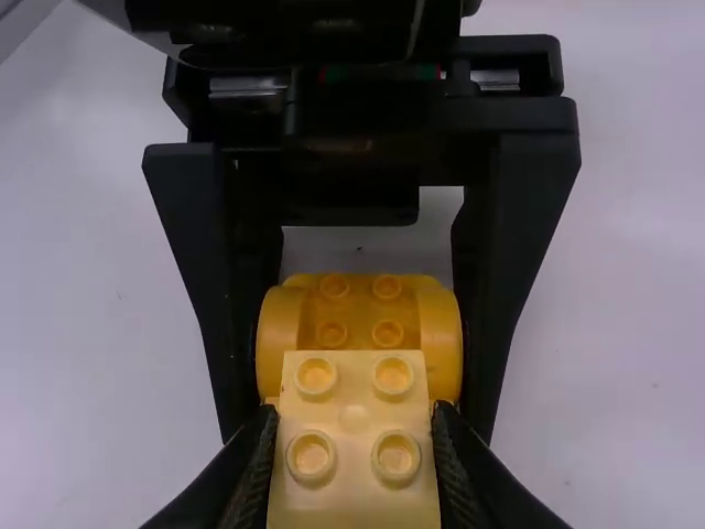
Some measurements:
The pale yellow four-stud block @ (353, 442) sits 0.008 m from the gripper's fingertips.
